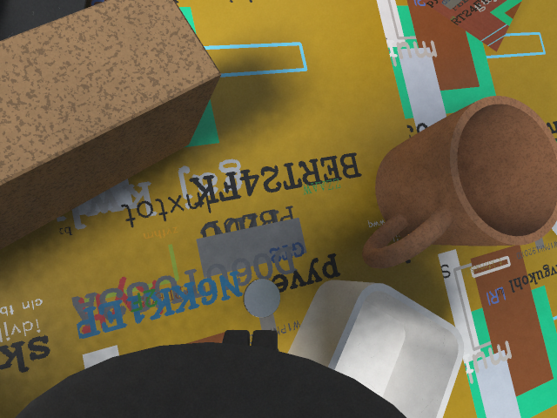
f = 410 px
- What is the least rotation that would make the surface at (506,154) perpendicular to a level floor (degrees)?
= 3
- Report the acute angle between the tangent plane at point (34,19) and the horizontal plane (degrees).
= 0
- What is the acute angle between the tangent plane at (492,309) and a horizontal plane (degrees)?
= 0
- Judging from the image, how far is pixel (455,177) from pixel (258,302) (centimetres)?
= 11.6
